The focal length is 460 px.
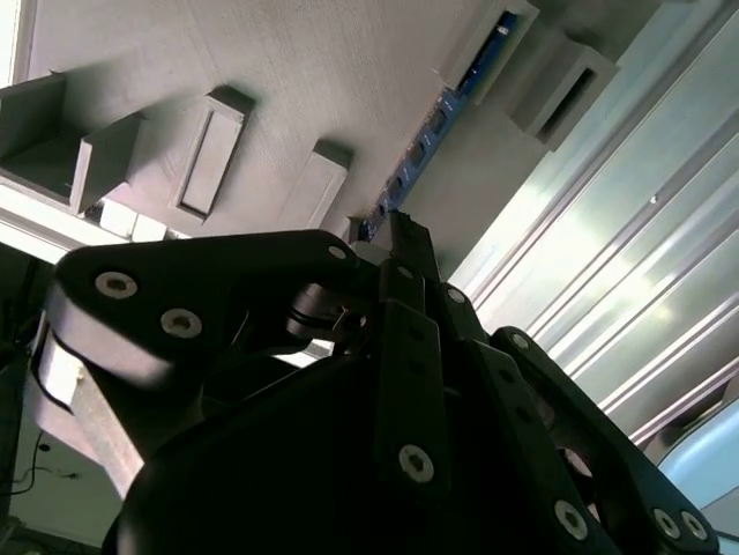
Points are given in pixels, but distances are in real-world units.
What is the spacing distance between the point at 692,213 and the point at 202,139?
228 millimetres

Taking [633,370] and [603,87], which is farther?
[633,370]

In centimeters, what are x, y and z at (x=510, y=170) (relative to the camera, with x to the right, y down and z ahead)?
(6.4, -4.6, 20.3)

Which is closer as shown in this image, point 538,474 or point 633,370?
point 538,474

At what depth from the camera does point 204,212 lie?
0.690 ft

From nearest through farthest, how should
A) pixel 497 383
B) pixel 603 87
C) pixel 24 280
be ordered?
1. pixel 497 383
2. pixel 603 87
3. pixel 24 280

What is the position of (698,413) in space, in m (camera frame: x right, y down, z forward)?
(0.210, 0.089, 0.288)

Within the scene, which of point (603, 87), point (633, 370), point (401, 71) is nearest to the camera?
point (603, 87)

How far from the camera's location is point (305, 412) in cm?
7.5

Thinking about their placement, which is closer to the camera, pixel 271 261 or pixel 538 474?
pixel 538 474

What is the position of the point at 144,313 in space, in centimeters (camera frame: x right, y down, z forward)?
(-3.6, 0.7, 7.4)

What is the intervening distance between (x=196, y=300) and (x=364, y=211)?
14.2 centimetres

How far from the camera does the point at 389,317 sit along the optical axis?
0.321 feet

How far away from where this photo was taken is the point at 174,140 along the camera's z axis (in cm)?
20.2

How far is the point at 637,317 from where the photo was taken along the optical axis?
252 mm

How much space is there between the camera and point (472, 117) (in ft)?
0.63

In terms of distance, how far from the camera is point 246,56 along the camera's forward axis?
182 mm

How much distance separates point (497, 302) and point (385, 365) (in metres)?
0.18

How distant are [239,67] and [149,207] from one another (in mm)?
83

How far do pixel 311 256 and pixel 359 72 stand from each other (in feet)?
0.35

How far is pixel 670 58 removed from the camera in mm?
182

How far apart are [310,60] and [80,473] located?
6.291ft

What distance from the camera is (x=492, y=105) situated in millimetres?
189
